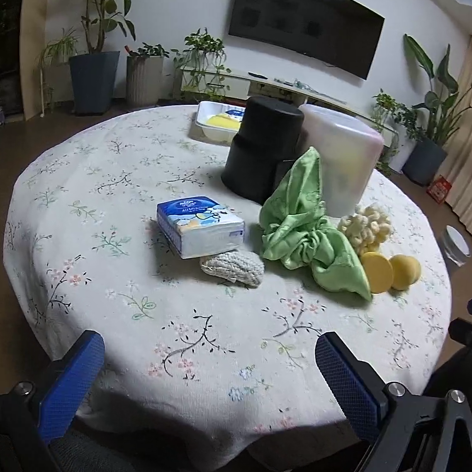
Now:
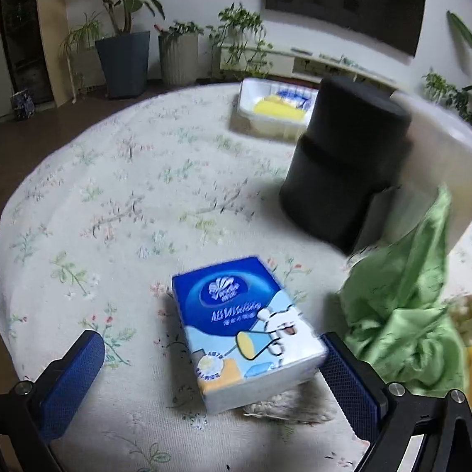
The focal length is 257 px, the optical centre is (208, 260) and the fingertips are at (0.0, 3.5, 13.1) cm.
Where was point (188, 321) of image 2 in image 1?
[168, 213]
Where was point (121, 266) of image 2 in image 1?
[119, 207]
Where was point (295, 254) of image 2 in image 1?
[230, 204]
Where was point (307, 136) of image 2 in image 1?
[238, 134]
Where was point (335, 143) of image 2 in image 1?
[253, 135]
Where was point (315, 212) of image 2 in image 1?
[243, 180]
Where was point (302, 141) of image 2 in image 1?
[235, 138]
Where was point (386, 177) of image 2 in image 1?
[287, 154]
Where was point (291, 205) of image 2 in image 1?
[228, 178]
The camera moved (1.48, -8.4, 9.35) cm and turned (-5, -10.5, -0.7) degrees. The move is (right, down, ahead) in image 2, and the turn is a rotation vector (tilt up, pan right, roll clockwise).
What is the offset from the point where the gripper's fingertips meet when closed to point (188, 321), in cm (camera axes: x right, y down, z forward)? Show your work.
Same point in image 1: (168, 213)
Lens distortion: small
Without the rotation = (168, 213) rotated by (5, 10.5, 0.7) degrees = (216, 190)
Shift in y = 190 - 321 = -131 px
Pixels from centre = 190 - 260 = -70 px
Depth = (focal length × move down - pixels from centre × move ahead) / shift = (257 × (-8.4) - (-70) × 9.35) / (-131) = (-2158.8 - (-654.5)) / (-131) = -1504.3 / (-131) = 11.5 cm
Right of the camera = (x - centre x) × depth / focal length = (188 - 208) × 11.5 / 257 = -0.9 cm
Down from the camera = (y - centre y) × depth / focal length = (321 - 260) × 11.5 / 257 = 2.7 cm
Offset = (right, down, depth) - fingertips = (-0.9, 2.7, 11.5) - (0.0, 3.5, 13.1) = (-0.9, -0.8, -1.6) cm
If I closed now, would that point be between the fingertips? maybe
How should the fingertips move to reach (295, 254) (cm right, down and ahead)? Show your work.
Same point in image 1: (230, 204)
Lens distortion: small
Without the rotation = (230, 204) rotated by (5, 10.5, 0.7) degrees = (281, 178)
Shift in y = 178 - 254 = -76 px
Pixels from centre = 178 - 260 = -82 px
Depth = (focal length × move down - pixels from centre × move ahead) / shift = (257 × (-8.4) - (-82) × 9.35) / (-76) = (-2158.8 - (-766.7)) / (-76) = -1392.1 / (-76) = 18.3 cm
Right of the camera ≈ 6.4 cm
Down from the camera ≈ -0.5 cm
Offset = (right, down, depth) - fingertips = (6.4, -0.5, 18.3) - (0.0, 3.5, 13.1) = (6.4, -4.0, 5.2) cm
If I closed now, would that point be between the fingertips? no
